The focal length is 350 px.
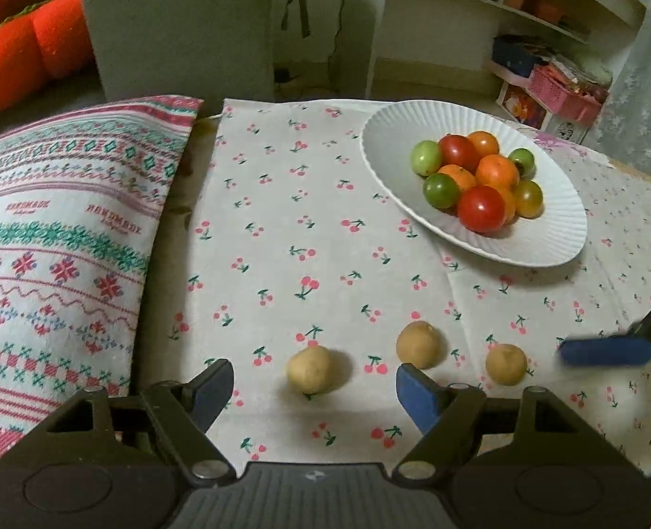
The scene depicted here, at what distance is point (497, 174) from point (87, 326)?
0.31 meters

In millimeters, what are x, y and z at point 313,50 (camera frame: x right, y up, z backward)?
(-34, 719, -1014)

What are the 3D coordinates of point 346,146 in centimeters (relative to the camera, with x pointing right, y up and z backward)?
(2.1, 11.4, -32.5)

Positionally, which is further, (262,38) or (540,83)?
(540,83)

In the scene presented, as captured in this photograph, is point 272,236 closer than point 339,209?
Yes

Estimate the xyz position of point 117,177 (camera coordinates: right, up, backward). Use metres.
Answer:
(-0.143, 0.063, -0.207)

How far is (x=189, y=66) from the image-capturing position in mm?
293

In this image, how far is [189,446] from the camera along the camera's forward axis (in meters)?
0.07

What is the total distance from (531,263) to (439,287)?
6.8 cm

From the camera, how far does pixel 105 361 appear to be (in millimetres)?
146

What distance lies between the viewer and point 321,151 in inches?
12.49

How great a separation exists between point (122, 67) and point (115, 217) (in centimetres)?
20.8

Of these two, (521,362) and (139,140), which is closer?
(521,362)

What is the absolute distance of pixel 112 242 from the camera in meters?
0.18

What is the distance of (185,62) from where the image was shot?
288 mm

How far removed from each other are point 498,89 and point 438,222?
143.1cm

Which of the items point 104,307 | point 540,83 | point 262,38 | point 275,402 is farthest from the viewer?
point 540,83

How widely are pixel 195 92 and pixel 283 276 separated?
23.3cm

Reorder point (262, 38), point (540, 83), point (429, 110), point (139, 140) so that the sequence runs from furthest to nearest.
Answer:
point (540, 83) → point (429, 110) → point (262, 38) → point (139, 140)

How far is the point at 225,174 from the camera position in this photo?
0.940 ft

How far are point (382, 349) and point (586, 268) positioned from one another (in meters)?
0.23

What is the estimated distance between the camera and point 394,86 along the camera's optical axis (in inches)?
45.87

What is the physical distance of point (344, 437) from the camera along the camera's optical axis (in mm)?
173
